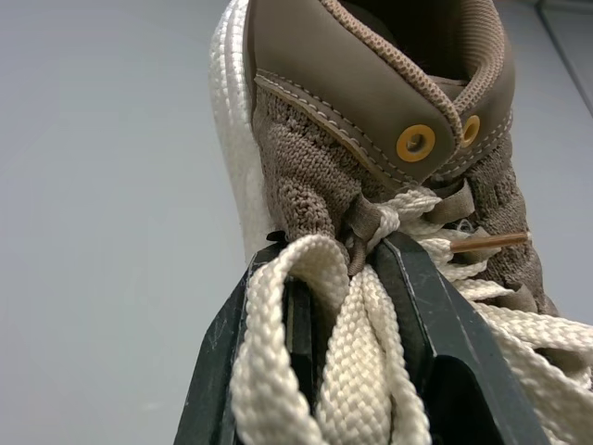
If you measured straight from the large tan shoe at (372, 101) to the point at (263, 288) with a ruler, what would you get? -> Approx. 4.3 centimetres
Estimate depth: the large tan shoe at (372, 101). -> Approx. 7.4 centimetres
Distance from camera: which is greater, the point at (263, 288) or the point at (275, 236)? -> The point at (275, 236)
In the actual world, the point at (275, 236) is how far from the point at (452, 295)? -> Approx. 4.1 centimetres
what depth is the point at (359, 330) at -> Approx. 6.9 centimetres
Answer this for the image: the point at (230, 91) closer to the camera than the point at (310, 151)? Reply YES or NO. -> NO
